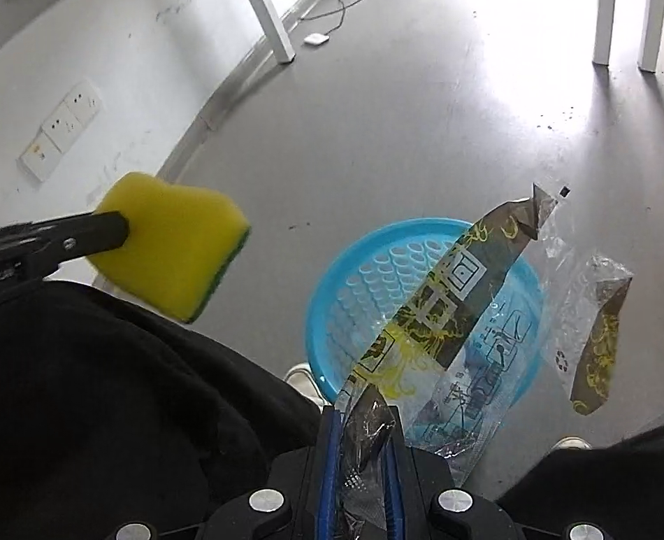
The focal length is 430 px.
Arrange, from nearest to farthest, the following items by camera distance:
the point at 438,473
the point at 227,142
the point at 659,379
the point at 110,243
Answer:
the point at 438,473 → the point at 110,243 → the point at 659,379 → the point at 227,142

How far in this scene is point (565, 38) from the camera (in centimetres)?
109.6

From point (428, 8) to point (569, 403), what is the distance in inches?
57.58

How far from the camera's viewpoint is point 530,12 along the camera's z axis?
122.9cm

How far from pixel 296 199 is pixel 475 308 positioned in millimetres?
875

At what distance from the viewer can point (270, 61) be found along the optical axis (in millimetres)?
1436

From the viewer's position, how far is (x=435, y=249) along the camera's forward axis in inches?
21.65

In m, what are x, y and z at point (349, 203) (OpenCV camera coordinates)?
(0.038, -0.146, 0.932)

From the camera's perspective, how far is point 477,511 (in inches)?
2.71

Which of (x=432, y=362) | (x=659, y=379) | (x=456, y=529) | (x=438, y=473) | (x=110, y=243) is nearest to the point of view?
(x=456, y=529)

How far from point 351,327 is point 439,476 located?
1.503ft

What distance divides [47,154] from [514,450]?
1.09 meters

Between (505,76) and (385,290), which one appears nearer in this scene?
(385,290)

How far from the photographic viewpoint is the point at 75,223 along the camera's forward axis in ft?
0.58

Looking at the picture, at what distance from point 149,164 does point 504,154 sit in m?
0.91

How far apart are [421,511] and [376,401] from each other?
51mm

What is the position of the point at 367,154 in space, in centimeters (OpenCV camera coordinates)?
(8.3, -27.7, 100.4)

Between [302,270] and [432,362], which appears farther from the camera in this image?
[302,270]

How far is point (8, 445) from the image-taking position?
16.5cm

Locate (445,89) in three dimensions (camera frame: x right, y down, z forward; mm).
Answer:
(299, -496, 1070)

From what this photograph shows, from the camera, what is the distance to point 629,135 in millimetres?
822

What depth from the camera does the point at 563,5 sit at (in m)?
1.22

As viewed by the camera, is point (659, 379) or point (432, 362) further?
point (659, 379)
